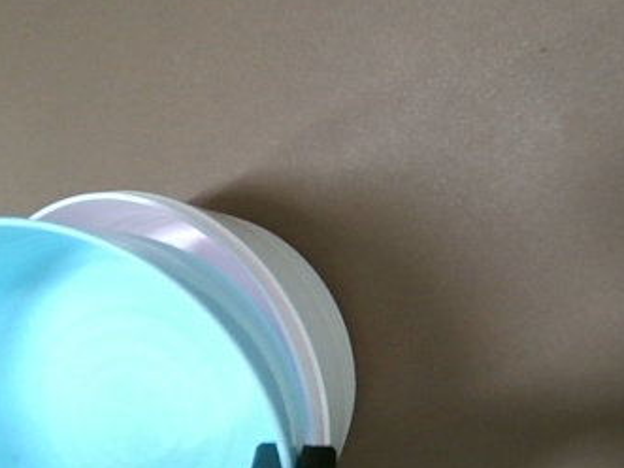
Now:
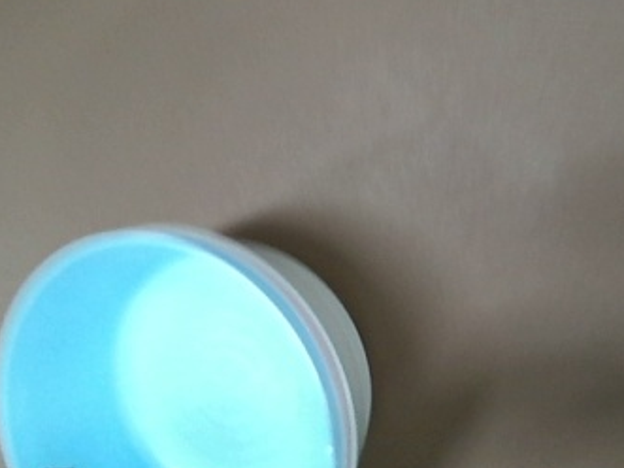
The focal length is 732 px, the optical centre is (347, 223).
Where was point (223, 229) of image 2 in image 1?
[193, 199]
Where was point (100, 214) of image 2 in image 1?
[64, 185]
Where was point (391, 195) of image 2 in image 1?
[378, 158]
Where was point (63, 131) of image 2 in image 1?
[24, 95]
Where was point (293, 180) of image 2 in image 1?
[270, 143]
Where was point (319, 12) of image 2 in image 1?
out of view
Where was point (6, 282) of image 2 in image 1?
out of view
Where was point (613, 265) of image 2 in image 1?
out of view
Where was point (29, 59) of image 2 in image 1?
out of view
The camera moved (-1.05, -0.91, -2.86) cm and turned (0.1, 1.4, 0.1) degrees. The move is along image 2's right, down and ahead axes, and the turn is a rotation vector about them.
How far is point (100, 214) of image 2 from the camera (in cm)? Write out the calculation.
In image 1: (64, 185)
Lens distortion: small
Without the rotation = (64, 185) rotated by (-0.1, -1.4, -0.1) degrees = (43, 186)
Disparity in x = 43 - 100 = -57 px
Pixels from centre = 43 - 347 = -304 px
Depth = (focal length · move right - pixels from centre · move ahead) / disparity = (732 · (-1.05) - (-304) · (-2.86)) / (-57) = (-768.6 - 869.44) / (-57) = -1638.04 / (-57) = 28.7 cm
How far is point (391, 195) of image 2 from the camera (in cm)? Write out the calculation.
In image 1: (378, 158)
Lens distortion: small
Without the rotation = (378, 158) rotated by (-0.1, -1.4, -0.1) degrees = (360, 159)
Disparity in y = 159 - 195 = -36 px
Pixels from centre = 159 - 223 = -64 px
Depth = (focal length · move down - pixels from centre · move ahead) / disparity = (732 · (-0.91) - (-64) · (-2.86)) / (-36) = (-666.12 - 183.04) / (-36) = -849.16 / (-36) = 23.6 cm
